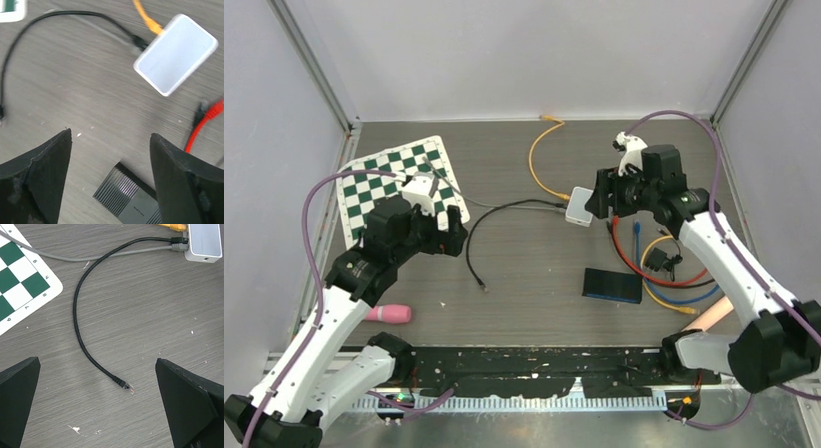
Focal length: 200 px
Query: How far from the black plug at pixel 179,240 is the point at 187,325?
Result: 17.2cm
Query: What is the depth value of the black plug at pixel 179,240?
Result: 41.1cm
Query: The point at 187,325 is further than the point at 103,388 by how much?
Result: 5.3cm
